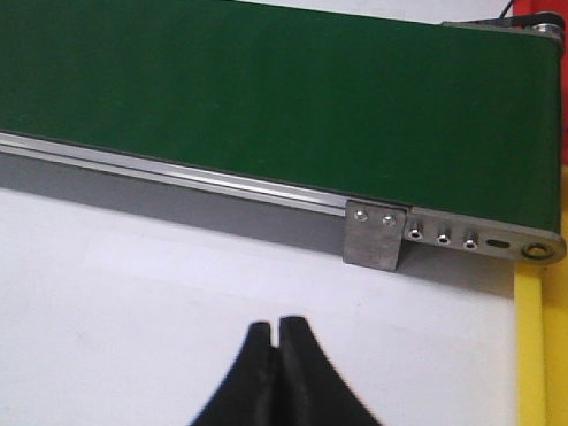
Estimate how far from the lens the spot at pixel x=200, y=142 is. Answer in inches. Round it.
13 inches
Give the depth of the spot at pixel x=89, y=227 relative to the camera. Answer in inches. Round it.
15 inches
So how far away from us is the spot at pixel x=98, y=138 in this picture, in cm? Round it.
34 centimetres
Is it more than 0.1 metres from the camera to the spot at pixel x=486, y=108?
yes
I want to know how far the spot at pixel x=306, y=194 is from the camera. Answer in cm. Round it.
32 centimetres
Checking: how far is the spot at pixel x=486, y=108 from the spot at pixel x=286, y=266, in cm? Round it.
16 centimetres
